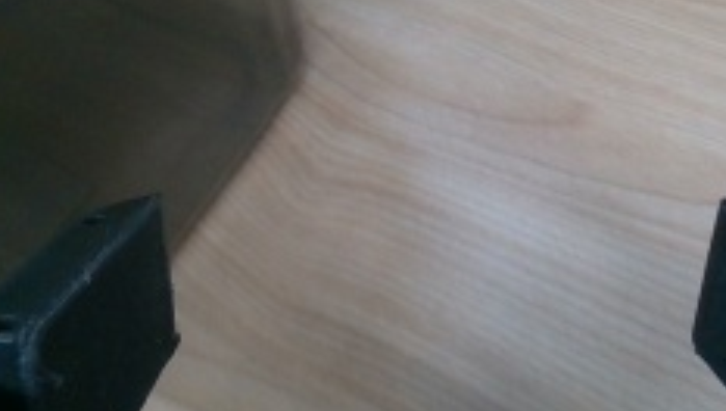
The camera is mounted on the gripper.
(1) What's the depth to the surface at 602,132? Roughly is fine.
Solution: 16 centimeters.
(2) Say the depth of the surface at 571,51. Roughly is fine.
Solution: 18 centimeters.
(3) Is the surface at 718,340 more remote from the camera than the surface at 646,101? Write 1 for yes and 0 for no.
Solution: 0
